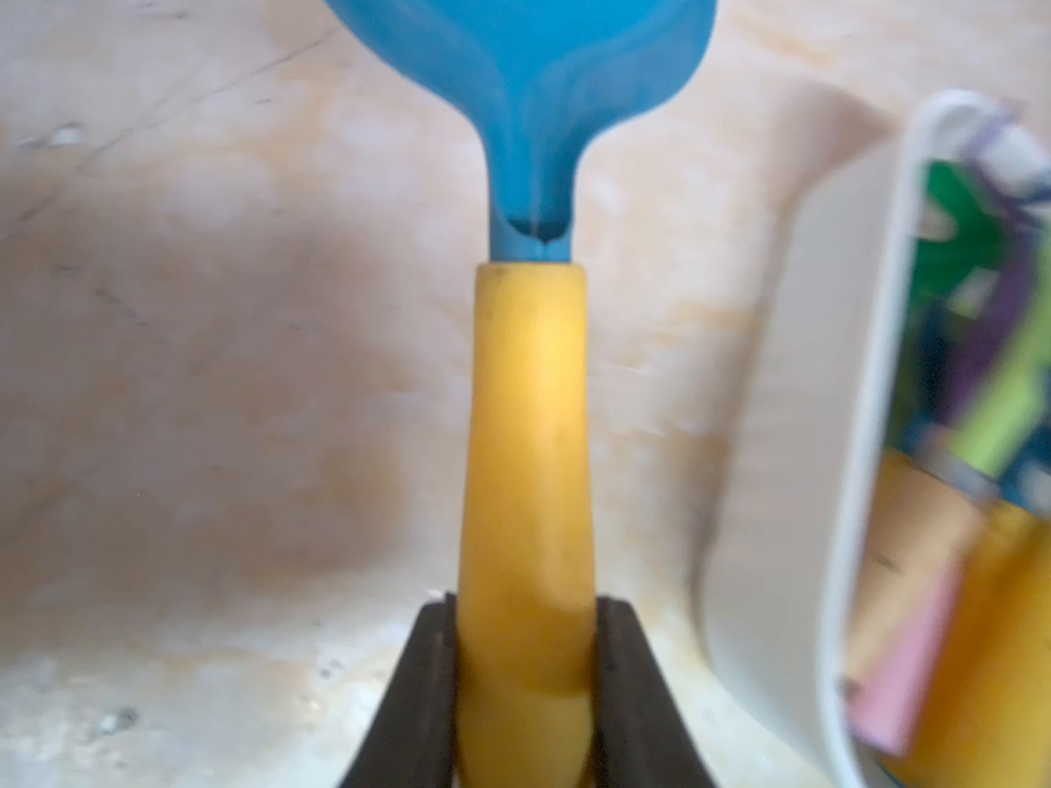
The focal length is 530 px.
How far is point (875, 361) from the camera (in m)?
0.162
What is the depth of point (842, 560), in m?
0.145
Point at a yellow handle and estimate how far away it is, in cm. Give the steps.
Location: (527, 591)
Opposite edges: (462, 536), (592, 536)
Apparent size = 592 - 462 = 130 px
Physical size ≈ 1.9 cm
Depth = focal length × physical size / apparent size = 530 × 1.9 / 130 = 7.7 cm
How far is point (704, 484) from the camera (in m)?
0.210
